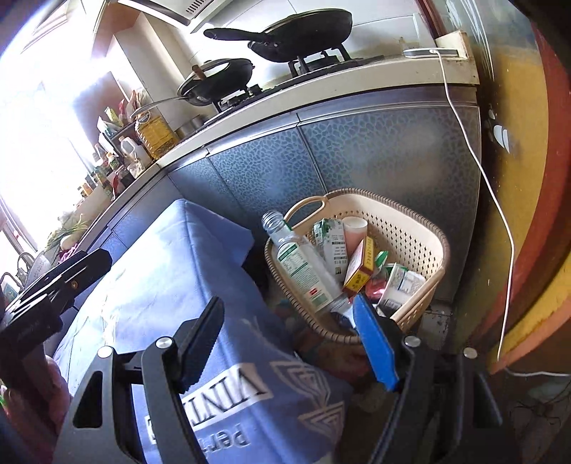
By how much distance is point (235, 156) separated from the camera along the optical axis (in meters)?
0.591

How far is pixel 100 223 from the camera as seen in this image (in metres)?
0.665

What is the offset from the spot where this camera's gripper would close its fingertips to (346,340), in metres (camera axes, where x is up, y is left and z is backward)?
(-0.070, -0.063, -0.088)

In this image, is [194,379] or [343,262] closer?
[194,379]

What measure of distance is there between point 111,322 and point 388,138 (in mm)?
593

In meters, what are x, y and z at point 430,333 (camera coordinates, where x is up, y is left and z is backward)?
(-0.318, -0.505, -0.607)

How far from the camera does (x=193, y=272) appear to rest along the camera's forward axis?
24.7 centimetres

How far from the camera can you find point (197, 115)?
103.3 centimetres

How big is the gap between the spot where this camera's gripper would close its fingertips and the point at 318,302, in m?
0.209

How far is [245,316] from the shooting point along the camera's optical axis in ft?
0.768

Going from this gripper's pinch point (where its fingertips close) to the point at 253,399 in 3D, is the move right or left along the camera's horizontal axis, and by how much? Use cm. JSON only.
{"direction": "left", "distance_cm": 2.6}

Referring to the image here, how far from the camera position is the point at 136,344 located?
21.5 cm

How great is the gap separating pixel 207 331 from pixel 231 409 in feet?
0.313

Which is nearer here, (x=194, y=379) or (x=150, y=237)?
(x=194, y=379)

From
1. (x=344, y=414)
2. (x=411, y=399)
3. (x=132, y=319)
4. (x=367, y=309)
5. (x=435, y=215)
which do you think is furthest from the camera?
(x=435, y=215)

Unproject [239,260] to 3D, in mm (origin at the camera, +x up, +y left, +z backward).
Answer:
(-47, 139, -620)

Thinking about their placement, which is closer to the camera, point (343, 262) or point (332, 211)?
point (343, 262)

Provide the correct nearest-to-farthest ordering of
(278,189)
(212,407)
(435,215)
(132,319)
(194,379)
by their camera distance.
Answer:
(194,379) → (212,407) → (132,319) → (435,215) → (278,189)

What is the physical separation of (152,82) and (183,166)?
782 mm

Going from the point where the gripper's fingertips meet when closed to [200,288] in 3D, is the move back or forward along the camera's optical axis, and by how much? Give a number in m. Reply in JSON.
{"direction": "forward", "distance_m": 0.094}

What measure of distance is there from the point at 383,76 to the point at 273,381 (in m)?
0.417

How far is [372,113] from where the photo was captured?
0.320 metres

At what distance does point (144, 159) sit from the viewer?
0.971m

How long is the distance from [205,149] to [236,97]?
28.2 centimetres

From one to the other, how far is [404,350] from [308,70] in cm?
63.1

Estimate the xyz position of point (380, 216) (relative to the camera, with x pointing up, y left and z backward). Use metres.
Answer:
(0.052, -0.174, -0.386)

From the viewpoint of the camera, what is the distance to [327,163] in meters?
0.461
